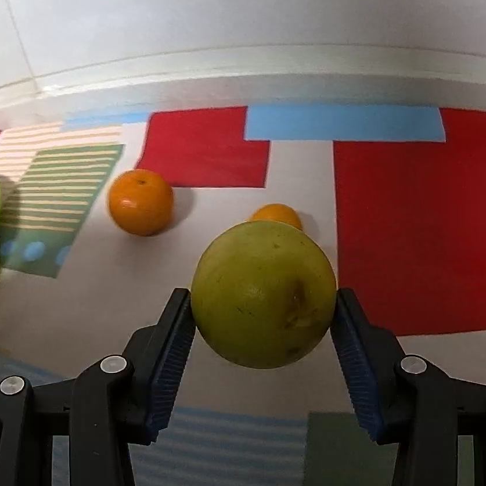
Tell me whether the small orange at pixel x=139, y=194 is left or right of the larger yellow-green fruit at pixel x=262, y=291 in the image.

left

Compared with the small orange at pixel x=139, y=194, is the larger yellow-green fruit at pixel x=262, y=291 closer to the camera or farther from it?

closer

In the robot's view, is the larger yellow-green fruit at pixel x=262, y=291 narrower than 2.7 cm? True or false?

false

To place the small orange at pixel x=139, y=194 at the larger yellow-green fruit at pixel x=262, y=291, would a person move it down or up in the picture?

down

